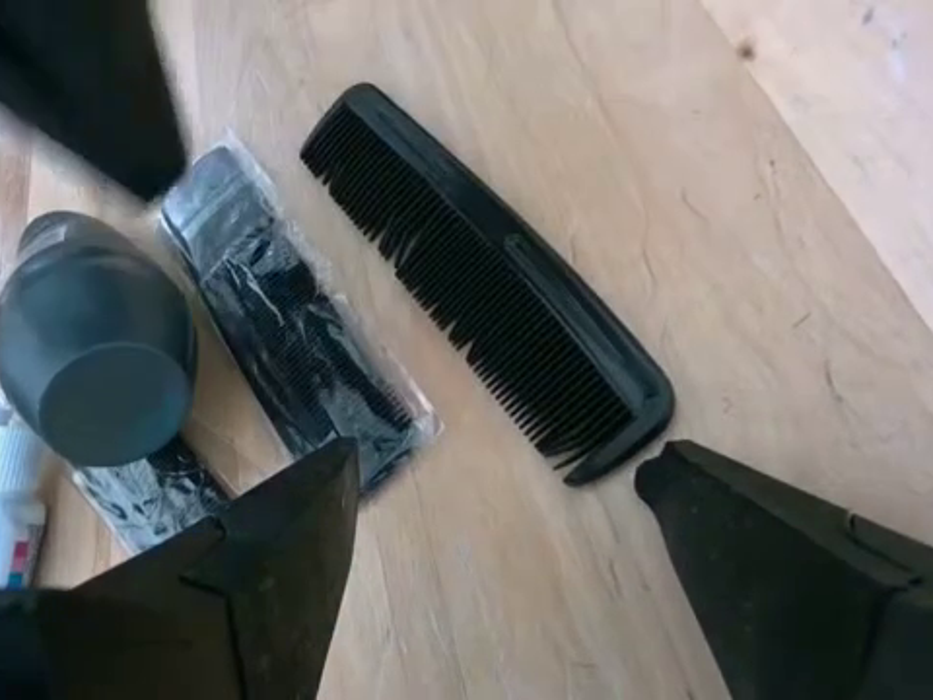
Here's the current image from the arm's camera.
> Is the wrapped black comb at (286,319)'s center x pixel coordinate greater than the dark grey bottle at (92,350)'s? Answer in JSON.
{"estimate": "yes"}
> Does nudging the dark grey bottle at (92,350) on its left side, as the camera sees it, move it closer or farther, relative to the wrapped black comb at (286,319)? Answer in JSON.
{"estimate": "closer"}
